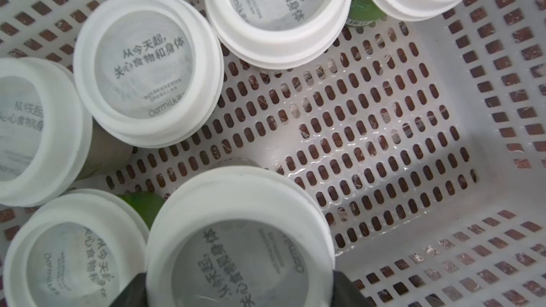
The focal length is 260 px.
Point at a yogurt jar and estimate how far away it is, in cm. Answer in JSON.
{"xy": [239, 266], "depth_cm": 9.3}
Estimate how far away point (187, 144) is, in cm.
20.1
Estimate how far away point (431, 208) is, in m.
0.186
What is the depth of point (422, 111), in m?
0.187
